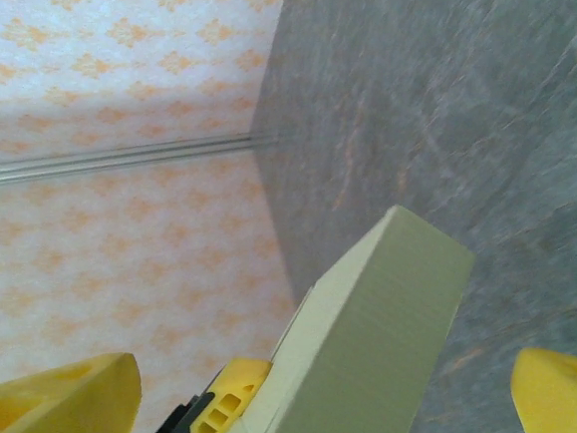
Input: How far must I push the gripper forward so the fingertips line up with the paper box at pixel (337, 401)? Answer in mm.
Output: 20
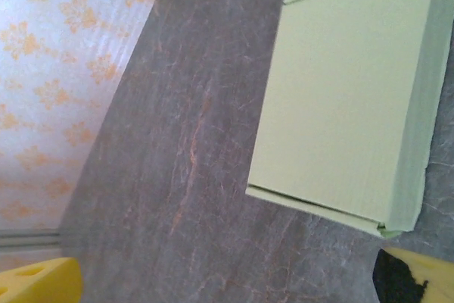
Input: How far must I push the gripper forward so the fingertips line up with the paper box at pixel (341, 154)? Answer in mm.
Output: 89
